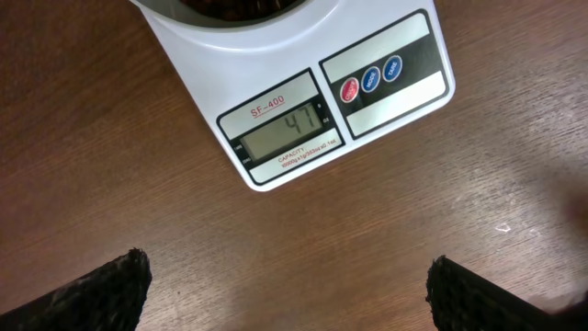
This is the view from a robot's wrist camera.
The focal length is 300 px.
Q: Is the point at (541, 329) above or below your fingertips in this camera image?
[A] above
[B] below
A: [B] below
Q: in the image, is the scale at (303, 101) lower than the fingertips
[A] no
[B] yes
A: [A] no
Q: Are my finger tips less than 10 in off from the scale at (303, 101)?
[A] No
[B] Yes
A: [B] Yes
